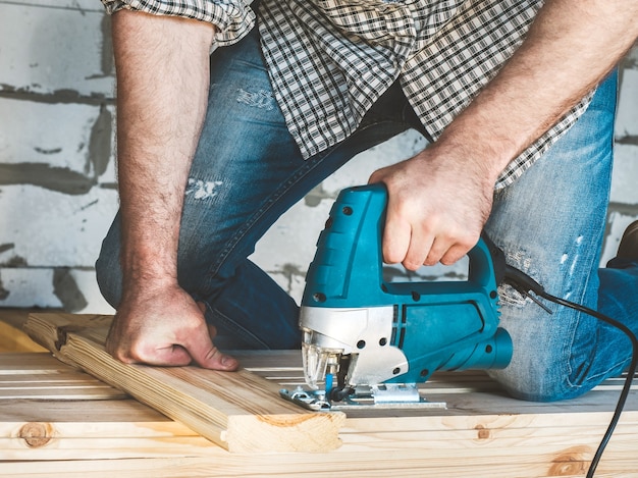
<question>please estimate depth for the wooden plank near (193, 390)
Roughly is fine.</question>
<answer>4 feet</answer>
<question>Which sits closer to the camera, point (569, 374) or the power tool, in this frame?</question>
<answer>the power tool</answer>
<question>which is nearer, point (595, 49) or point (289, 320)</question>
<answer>point (595, 49)</answer>
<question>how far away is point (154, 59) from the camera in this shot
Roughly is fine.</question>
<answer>5 feet</answer>
